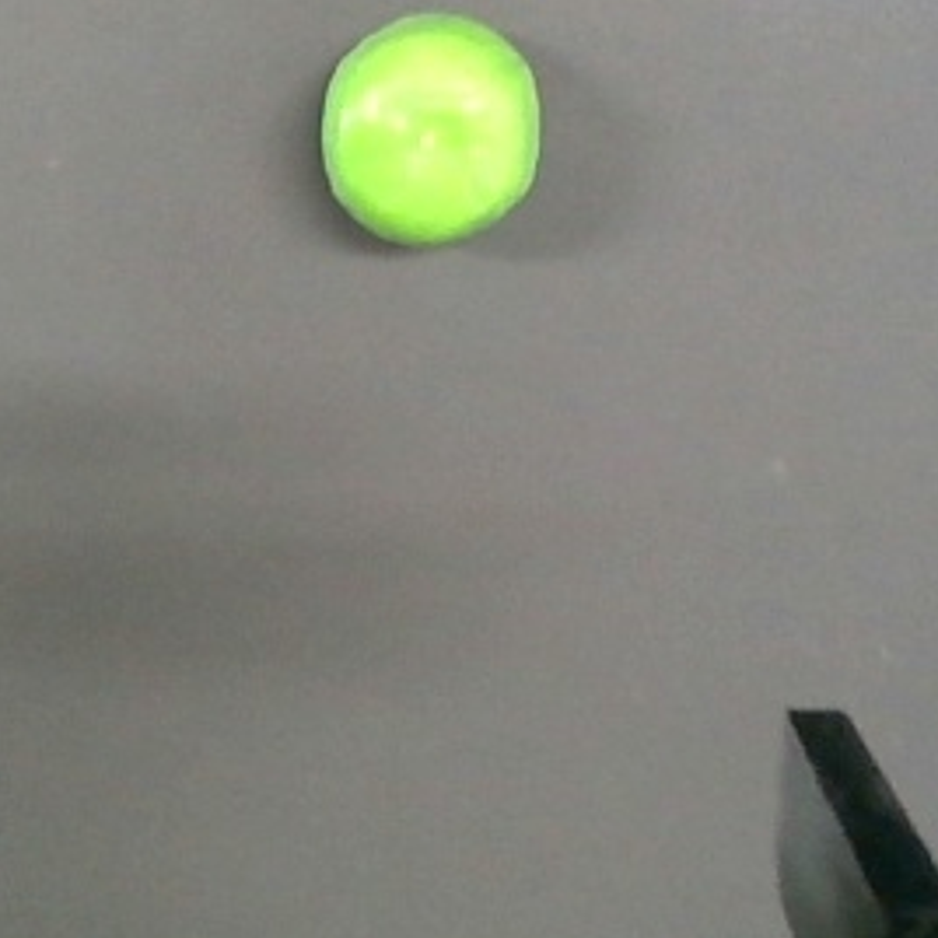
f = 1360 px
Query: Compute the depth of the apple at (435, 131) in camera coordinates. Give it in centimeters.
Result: About 40.2cm
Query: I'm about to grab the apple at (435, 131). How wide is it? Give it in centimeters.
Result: About 6.8cm
